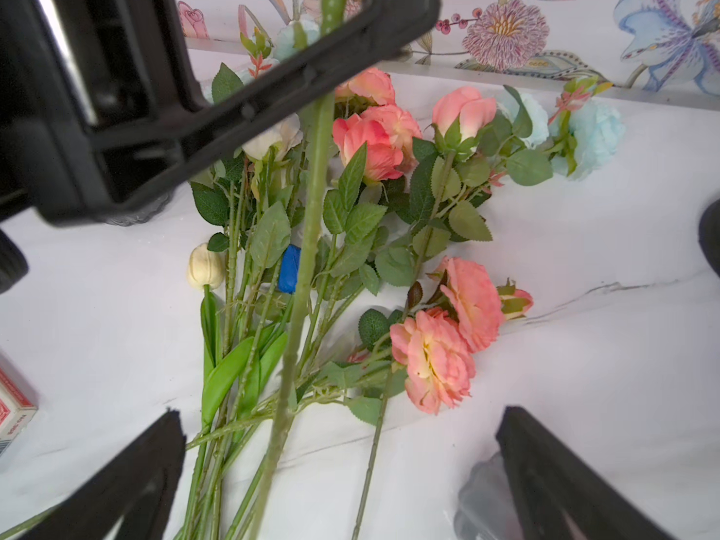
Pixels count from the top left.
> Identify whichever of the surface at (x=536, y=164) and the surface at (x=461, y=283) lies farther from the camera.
surface at (x=536, y=164)
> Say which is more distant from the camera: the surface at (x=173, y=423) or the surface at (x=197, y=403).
surface at (x=197, y=403)
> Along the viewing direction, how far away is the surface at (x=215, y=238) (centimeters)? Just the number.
31.1
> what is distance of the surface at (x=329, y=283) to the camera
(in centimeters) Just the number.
31.3
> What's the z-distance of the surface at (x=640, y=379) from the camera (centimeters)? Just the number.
28.9
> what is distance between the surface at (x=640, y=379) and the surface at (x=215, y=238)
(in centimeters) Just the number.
38.9
